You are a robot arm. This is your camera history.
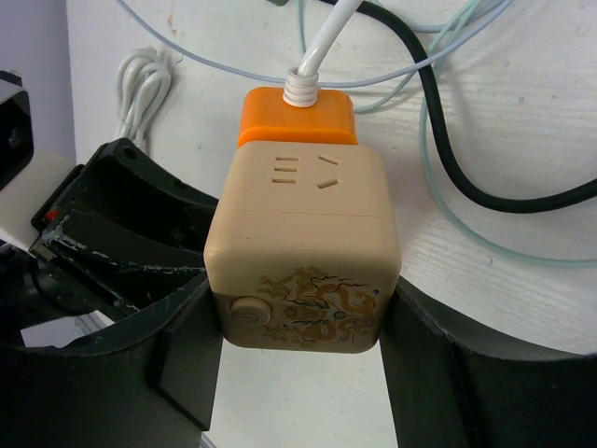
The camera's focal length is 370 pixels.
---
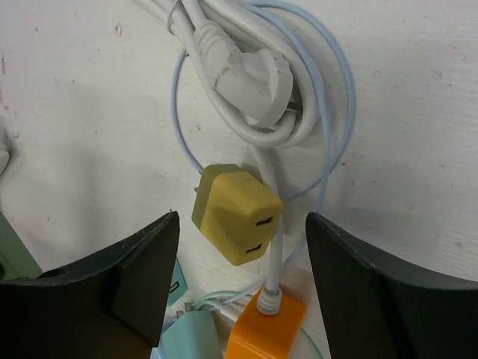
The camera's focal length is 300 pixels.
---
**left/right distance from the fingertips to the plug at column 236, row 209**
Left: 0.3 cm

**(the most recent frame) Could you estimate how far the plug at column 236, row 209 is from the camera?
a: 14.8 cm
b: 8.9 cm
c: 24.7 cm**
a

